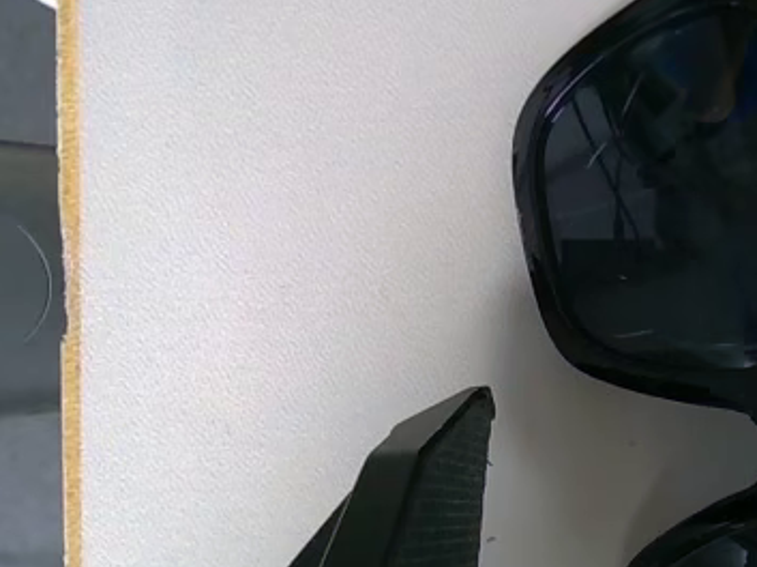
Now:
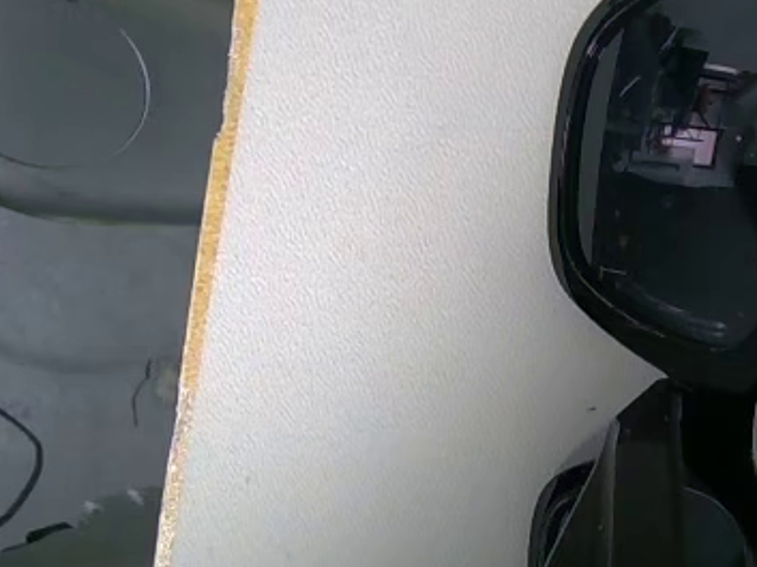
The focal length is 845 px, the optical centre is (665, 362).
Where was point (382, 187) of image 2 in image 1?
[253, 353]
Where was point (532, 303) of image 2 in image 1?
hidden
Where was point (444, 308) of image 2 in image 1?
[336, 460]
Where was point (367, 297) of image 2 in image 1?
[257, 465]
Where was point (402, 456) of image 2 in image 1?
out of view
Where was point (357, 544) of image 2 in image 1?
out of view
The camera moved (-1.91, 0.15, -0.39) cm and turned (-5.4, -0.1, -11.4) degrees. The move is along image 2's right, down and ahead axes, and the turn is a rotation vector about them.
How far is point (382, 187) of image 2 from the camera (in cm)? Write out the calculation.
In image 1: (253, 353)
Lens distortion: small
With the camera's turn undone = (253, 353) rotated by (5.4, 0.1, 11.4) degrees = (269, 191)
Disparity in x = 269 − 382 = -113 px
Pixels from centre = 269 − 665 = -396 px
Depth = (focal length × move right − pixels from centre × move ahead) ÷ disparity = (845 × (-1.91) − (-396) × (-0.39)) ÷ (-113) = (-1613.95 − 154.44) ÷ (-113) = -1768.39 ÷ (-113) = 15.6 cm
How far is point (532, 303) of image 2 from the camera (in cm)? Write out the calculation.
In image 1: hidden, so can't triangulate
Estimated depth ≈ 15.6 cm
